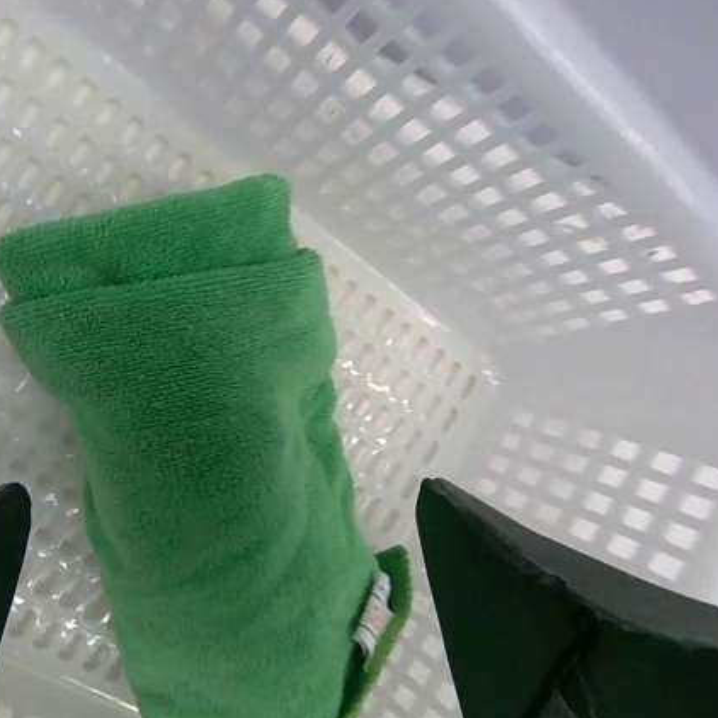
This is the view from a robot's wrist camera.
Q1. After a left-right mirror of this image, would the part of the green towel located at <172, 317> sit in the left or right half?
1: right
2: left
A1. 1: right

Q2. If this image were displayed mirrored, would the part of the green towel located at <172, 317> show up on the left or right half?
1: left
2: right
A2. 2: right

